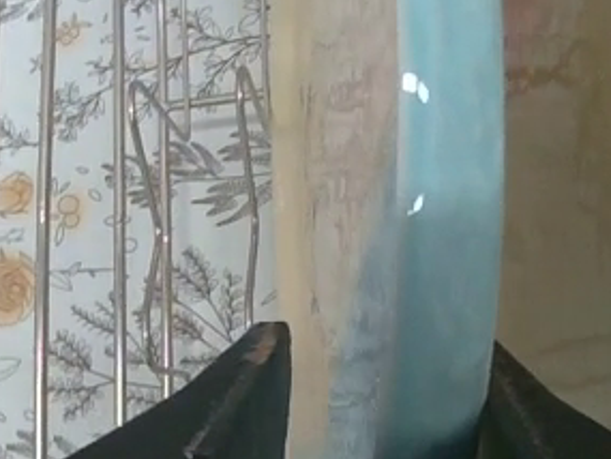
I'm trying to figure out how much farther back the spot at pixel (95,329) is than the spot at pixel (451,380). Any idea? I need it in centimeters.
22.4 centimetres.
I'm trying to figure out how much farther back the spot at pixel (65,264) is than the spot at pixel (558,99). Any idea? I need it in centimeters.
14.3 centimetres.
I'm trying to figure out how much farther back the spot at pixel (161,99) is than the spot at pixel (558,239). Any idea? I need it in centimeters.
14.1 centimetres.
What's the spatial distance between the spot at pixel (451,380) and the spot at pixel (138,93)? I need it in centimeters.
26.3 centimetres.
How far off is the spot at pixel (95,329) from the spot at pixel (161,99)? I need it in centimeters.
9.2 centimetres.
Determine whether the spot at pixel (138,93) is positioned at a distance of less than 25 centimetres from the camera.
No.
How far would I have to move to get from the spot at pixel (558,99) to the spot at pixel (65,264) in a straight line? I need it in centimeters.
21.4 centimetres.
